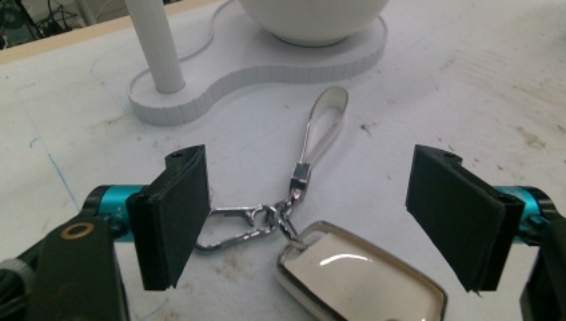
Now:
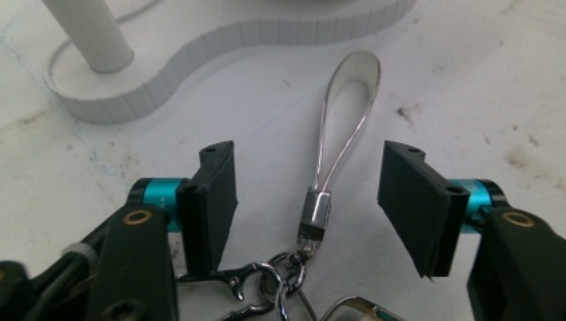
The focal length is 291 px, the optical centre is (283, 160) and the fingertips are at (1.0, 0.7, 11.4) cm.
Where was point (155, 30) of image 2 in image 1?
[200, 68]
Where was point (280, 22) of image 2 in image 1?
[284, 67]
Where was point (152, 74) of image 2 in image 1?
[198, 94]
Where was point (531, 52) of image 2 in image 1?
[456, 95]
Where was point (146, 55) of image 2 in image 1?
[193, 84]
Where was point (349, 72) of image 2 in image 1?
[329, 101]
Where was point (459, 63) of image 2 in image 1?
[406, 99]
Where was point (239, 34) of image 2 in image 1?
[255, 74]
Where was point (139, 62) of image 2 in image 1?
[189, 87]
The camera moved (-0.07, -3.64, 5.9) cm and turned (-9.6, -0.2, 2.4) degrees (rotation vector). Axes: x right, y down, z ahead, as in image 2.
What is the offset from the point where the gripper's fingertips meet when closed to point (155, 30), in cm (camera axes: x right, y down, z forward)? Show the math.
Match in image 1: (200, 68)
Lens distortion: small
Corrected for the turn = (200, 68) rotated by (9.6, 0.2, -2.4) degrees = (190, 15)
Shift in x = 190 - 155 = 35 px
Pixels from centre = 190 - 283 = -93 px
Depth = (focal length · move right - pixels from centre · move ahead) / shift = (291 · (-0.07) - (-93) · 5.9) / 35 = (-20.37 - (-548.7)) / 35 = 528.33 / 35 = 15.1 cm
Right of the camera = (x - centre x) · depth / focal length = (155 - 283) · 15.1 / 291 = -6.6 cm
Down from the camera = (y - centre y) · depth / focal length = (30 - 160) · 15.1 / 291 = -6.7 cm
From the fingertips = (right, down, depth) - fingertips = (-6.6, -6.7, 15.1) - (1.0, 0.7, 11.4) = (-7.6, -7.4, 3.7) cm
Between the fingers? no
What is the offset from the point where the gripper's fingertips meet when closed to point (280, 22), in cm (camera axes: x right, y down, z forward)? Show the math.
Match in image 1: (284, 67)
Lens distortion: small
Corrected for the turn = (284, 67) rotated by (9.6, 0.2, -2.4) degrees = (280, 10)
Shift in y = 10 - 22 = -12 px
Pixels from centre = 10 - 160 = -150 px
Depth = (focal length · move down - pixels from centre · move ahead) / shift = (291 · (-3.64) - (-150) · 5.9) / (-12) = (-1059.24 - (-885)) / (-12) = -174.24 / (-12) = 14.5 cm
Right of the camera = (x - centre x) · depth / focal length = (280 - 283) · 14.5 / 291 = -0.1 cm
Down from the camera = (y - centre y) · depth / focal length = (22 - 160) · 14.5 / 291 = -6.9 cm
From the fingertips = (right, down, depth) - fingertips = (-0.1, -6.9, 14.5) - (1.0, 0.7, 11.4) = (-1.1, -7.6, 3.1) cm
Between the fingers? no
